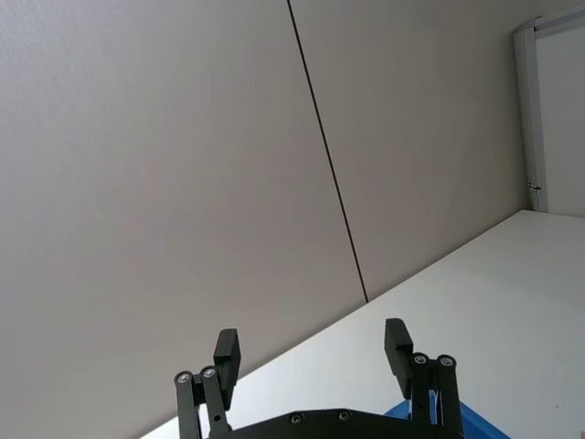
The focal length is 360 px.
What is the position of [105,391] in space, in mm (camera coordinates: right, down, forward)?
(-238, 224, 451)

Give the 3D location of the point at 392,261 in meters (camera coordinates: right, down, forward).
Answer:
(0.174, 0.083, 0.638)

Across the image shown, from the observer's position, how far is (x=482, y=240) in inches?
27.53

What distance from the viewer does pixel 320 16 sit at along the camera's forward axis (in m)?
0.508

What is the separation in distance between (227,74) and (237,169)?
4.83 inches

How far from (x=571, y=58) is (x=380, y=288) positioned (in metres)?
0.499

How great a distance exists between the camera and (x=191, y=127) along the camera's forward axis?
17.84 inches

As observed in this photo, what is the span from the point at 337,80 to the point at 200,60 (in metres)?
0.202

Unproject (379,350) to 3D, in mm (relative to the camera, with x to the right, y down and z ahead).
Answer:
(118, 188, 496)

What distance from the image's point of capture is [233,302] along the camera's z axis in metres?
0.514

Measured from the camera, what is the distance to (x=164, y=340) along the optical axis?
1.565 ft

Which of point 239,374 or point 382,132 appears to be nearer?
point 239,374

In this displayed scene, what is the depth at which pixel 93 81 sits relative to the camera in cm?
39.9

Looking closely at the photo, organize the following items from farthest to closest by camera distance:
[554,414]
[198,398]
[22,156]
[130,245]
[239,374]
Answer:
[239,374] > [130,245] > [22,156] > [554,414] > [198,398]

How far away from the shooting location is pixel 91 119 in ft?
1.322

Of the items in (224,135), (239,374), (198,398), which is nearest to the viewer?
(198,398)

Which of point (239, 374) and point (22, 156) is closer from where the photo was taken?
point (22, 156)

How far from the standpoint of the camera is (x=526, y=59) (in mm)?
649

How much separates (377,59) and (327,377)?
471 mm

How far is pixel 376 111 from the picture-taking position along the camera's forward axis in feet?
1.880

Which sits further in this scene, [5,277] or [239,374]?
[239,374]

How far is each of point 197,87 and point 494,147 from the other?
1.892 feet

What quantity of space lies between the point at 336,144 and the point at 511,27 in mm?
432
